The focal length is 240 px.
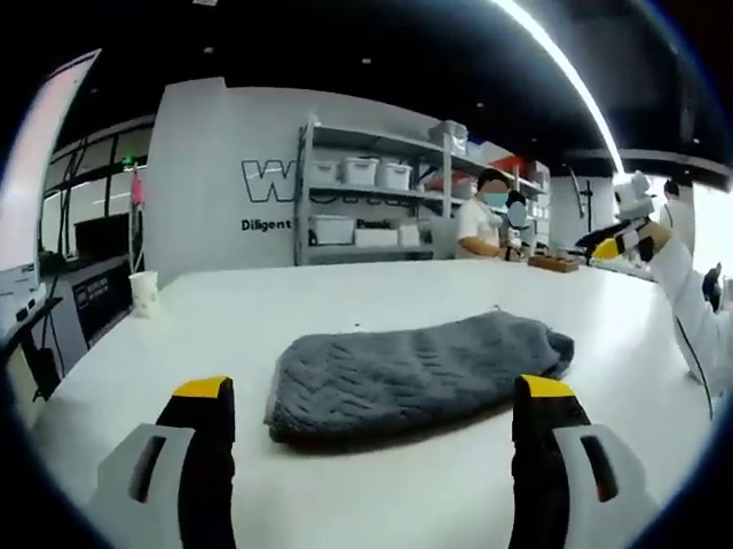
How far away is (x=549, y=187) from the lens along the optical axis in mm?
3945

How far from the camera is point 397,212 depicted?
306.5 centimetres

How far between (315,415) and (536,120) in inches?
175.42

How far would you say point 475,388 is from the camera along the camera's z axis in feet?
0.606

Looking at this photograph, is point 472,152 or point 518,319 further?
point 472,152

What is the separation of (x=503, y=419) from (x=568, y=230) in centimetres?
594.1

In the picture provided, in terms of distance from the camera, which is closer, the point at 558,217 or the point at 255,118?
the point at 255,118

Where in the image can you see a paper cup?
[142,293]

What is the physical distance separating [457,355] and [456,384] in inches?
2.41

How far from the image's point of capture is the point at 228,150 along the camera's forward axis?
2004 millimetres

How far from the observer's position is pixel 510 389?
0.184 metres

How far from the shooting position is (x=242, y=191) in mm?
2192

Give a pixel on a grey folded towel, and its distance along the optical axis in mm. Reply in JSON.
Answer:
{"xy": [411, 372], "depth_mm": 221}

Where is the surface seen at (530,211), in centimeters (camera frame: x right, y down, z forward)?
(272.3, -109.7, 339.4)

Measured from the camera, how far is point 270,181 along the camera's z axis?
231.4 cm

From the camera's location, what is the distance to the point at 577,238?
12.663 feet

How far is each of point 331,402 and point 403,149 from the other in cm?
286.9

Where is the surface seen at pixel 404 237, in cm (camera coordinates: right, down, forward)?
(37.8, -43.0, 272.0)

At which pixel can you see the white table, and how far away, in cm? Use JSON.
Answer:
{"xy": [229, 332], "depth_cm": 33.8}

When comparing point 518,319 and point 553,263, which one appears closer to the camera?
point 518,319
